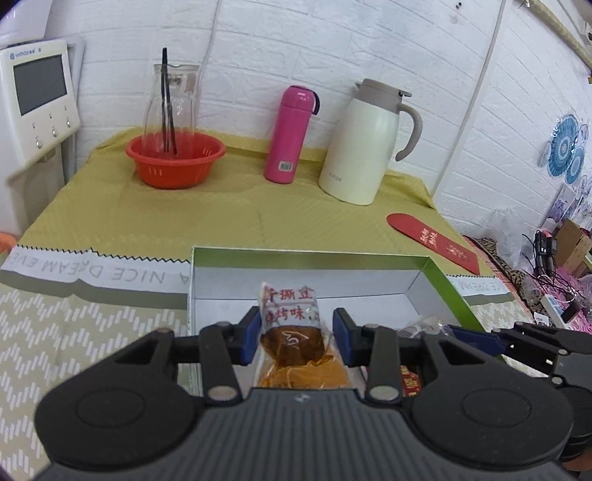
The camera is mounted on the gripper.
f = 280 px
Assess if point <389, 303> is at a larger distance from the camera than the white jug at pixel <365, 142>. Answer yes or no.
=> no
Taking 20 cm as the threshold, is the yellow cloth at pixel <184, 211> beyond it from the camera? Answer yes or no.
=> yes
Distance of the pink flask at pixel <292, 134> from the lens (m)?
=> roughly 0.493 m
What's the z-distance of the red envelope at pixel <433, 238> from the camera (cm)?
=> roughly 53.1 cm
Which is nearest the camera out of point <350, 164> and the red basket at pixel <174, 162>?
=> the red basket at pixel <174, 162>
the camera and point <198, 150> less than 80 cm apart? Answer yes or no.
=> yes
